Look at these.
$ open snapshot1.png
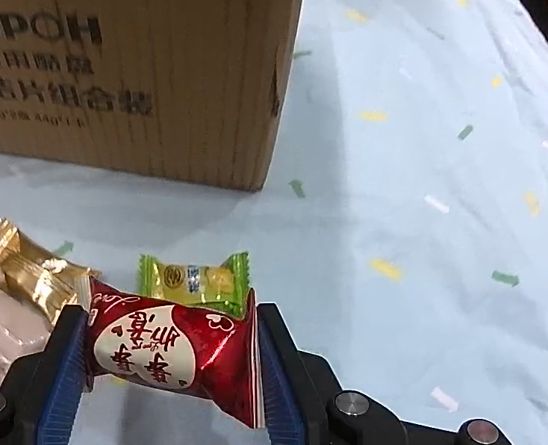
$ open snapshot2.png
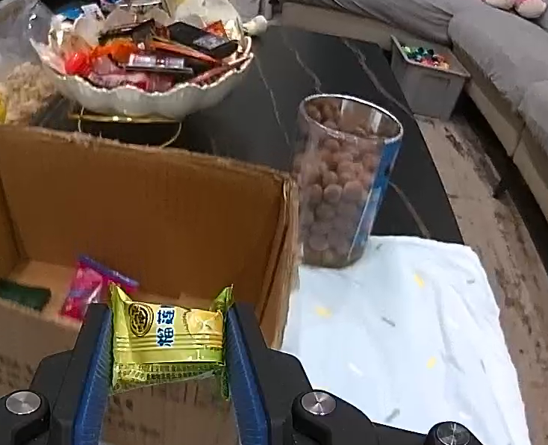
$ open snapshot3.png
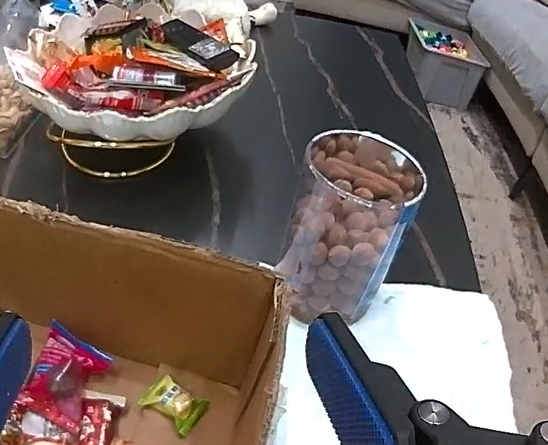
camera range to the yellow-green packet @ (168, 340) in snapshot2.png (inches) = 4.4
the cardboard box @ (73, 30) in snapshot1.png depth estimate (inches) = 5.3
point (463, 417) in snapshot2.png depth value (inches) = 13.5
